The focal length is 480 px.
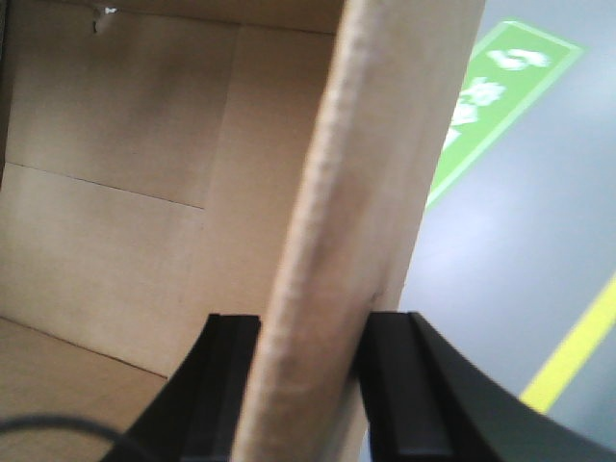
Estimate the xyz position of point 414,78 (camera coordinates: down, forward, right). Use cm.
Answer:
(-3.0, 10.5, 2.3)

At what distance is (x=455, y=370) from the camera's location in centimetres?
8.7

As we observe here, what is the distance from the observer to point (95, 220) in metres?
0.367

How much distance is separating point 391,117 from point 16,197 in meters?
0.402

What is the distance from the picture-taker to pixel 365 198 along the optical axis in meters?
0.089

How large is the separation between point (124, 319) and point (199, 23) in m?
0.225

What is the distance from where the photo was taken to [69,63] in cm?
37.6

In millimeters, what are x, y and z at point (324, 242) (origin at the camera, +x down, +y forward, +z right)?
(4, 75, 3)

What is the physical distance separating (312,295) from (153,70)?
33.9cm

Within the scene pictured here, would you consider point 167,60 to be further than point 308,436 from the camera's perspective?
Yes

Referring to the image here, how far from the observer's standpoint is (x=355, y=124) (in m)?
0.075

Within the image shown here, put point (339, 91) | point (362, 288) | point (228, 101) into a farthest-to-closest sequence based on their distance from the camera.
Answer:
1. point (228, 101)
2. point (362, 288)
3. point (339, 91)

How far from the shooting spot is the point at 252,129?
32.8 cm

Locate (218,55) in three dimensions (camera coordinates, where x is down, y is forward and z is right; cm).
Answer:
(-11.5, 34.4, -6.4)

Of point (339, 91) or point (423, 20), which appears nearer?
point (339, 91)

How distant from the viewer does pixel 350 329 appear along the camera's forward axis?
0.095 m

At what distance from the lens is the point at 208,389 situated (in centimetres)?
8.8

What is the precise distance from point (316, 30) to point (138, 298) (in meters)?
0.229

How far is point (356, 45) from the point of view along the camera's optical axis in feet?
0.240

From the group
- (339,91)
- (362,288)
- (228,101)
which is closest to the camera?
(339,91)

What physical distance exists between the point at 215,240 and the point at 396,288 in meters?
0.189

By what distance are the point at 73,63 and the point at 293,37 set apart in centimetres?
18.1
